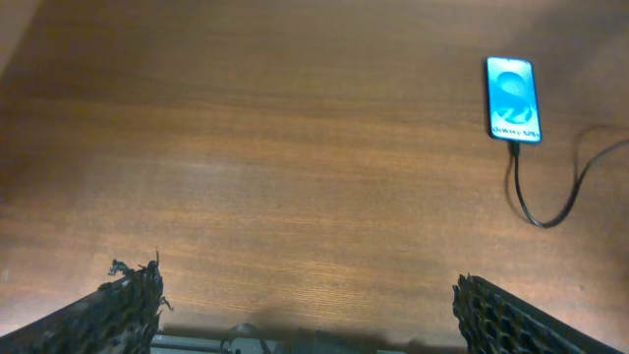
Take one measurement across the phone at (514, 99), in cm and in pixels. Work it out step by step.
Actual span ≈ 7.8 cm
Edges: (488, 101), (535, 99)
Apparent span = √((535 − 488)² + (101 − 99)²) = 47 px
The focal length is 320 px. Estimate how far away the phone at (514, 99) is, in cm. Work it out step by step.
Distance = focal length × actual span ÷ apparent span = 320 × 7.8 ÷ 47 = 53.1 cm
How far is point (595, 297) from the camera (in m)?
0.405
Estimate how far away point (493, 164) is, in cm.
47.3
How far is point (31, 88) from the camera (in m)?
0.510
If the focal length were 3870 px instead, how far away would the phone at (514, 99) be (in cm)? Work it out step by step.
Distance = focal length × actual span ÷ apparent span = 3870 × 7.8 ÷ 47 = 642.3 cm
